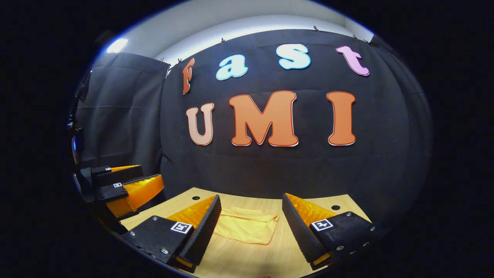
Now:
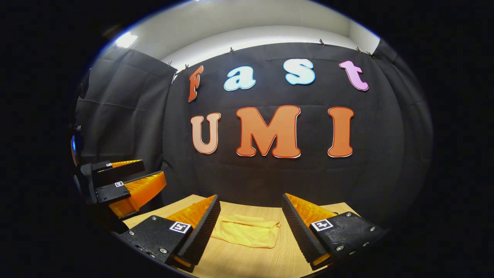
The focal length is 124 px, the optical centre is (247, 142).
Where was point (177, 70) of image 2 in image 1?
[171, 65]
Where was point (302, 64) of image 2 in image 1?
[296, 49]
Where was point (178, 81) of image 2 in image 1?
[172, 75]
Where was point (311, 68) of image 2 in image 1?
[306, 53]
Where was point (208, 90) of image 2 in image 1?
[201, 81]
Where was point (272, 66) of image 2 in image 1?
[264, 53]
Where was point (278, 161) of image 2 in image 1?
[275, 151]
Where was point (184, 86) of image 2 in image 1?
[178, 80]
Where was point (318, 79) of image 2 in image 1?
[314, 63]
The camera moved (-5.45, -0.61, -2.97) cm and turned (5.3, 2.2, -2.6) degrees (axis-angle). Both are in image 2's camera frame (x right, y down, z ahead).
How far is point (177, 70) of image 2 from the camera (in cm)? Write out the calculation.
Same point in image 1: (171, 65)
Lens distortion: too large to triangulate
Depth ≈ 93.6 cm
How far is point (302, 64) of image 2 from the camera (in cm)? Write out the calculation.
Same point in image 1: (296, 49)
Lens distortion: too large to triangulate
Depth ≈ 61.6 cm
